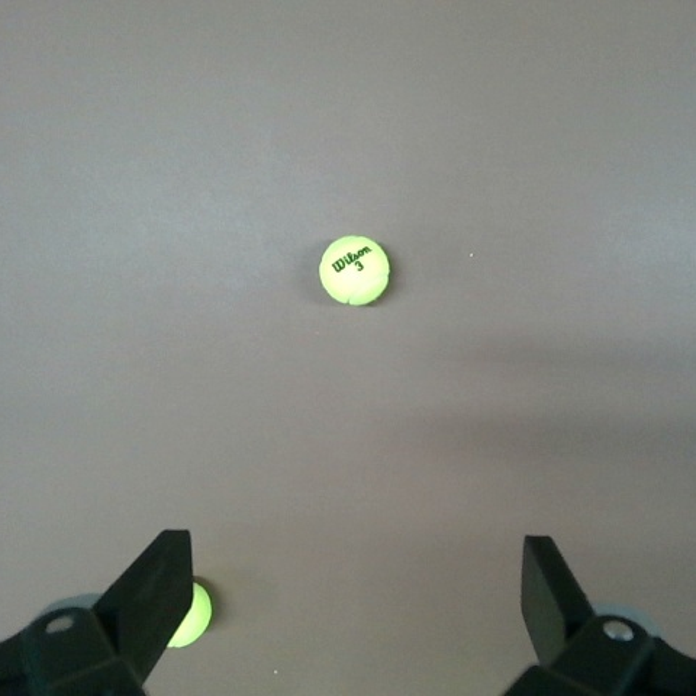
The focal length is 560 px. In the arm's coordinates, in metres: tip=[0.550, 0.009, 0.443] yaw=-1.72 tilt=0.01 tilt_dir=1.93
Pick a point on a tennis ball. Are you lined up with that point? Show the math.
Tennis ball: pixel (354, 261)
Spot straight below the gripper: (386, 374)
Offset right in the image ≈ -0.026 m
Offset up in the image ≈ 0.116 m
Image right, in the arm's axes = (cos(yaw), sin(yaw)) = (cos(-1.72), sin(-1.72)) = (-0.149, -0.989)
Image up, in the arm's axes = (-sin(yaw), cos(yaw)) = (0.989, -0.149)
Move = offset right * image right + offset up * image up = -0.026 * (-0.149, -0.989) + 0.116 * (0.989, -0.149) = (0.119, 0.008) m
Target = tip + move = (0.550, 0.009) + (0.119, 0.008) = (0.669, 0.017) m
Length of the move = sqrt(0.119^2 + 0.008^2) = 0.119 m
Lined up (within 0.02 m)? 0.119 >= 0.02, so no
